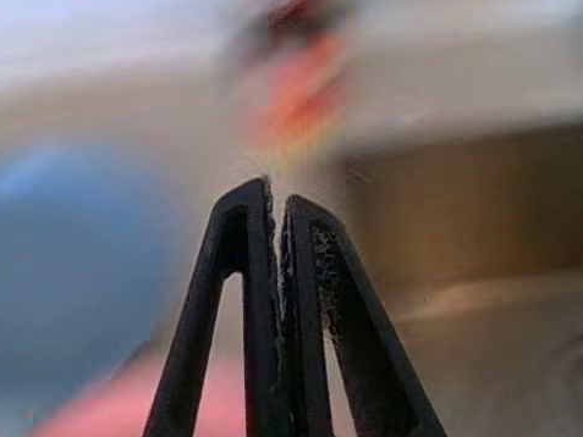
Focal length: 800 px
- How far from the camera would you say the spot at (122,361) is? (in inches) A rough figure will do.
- Roughly 18 in.
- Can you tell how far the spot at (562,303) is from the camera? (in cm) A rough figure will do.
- Roughly 72 cm.
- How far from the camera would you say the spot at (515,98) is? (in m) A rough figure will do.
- Roughly 0.59 m.
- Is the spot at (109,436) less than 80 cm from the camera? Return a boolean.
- True
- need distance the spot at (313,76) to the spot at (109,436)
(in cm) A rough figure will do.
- Roughly 25 cm.
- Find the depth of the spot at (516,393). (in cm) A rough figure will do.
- Roughly 67 cm.
